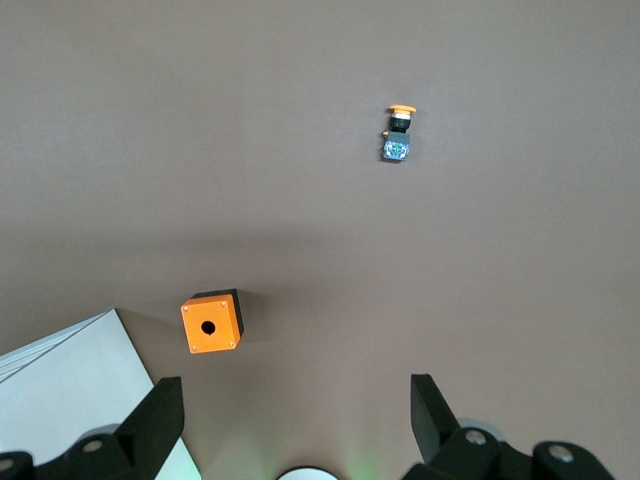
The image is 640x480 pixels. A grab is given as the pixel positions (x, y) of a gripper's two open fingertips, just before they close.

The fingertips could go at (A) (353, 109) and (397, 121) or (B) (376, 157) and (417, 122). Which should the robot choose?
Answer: B

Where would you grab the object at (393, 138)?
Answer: [[379, 130], [415, 136]]

